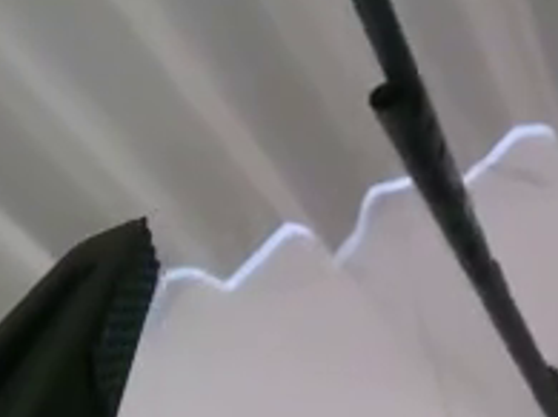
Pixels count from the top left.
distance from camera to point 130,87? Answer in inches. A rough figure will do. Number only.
52
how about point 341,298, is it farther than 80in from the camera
Nope
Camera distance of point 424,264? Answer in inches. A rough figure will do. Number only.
56
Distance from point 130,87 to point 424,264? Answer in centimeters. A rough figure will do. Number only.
50
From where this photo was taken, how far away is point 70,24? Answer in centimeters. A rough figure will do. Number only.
123
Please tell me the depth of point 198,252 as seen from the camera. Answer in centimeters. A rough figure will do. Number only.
154
